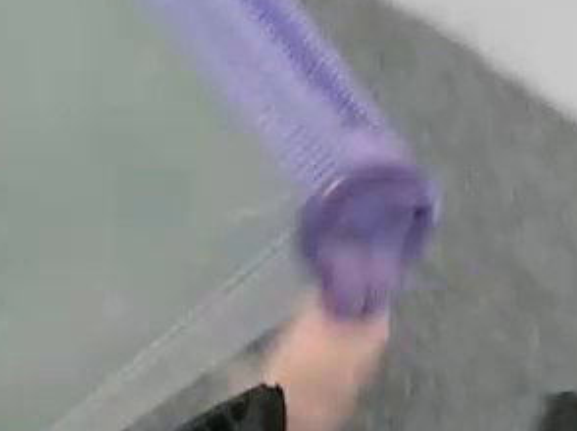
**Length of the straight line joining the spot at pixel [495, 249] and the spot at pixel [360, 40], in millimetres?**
146

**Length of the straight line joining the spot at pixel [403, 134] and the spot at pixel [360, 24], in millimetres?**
81

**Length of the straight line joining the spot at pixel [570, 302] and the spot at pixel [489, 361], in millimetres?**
80

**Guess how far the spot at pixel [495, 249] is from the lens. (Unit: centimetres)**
45.7

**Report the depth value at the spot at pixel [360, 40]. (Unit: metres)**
0.510

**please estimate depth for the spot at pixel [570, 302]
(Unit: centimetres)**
45.9

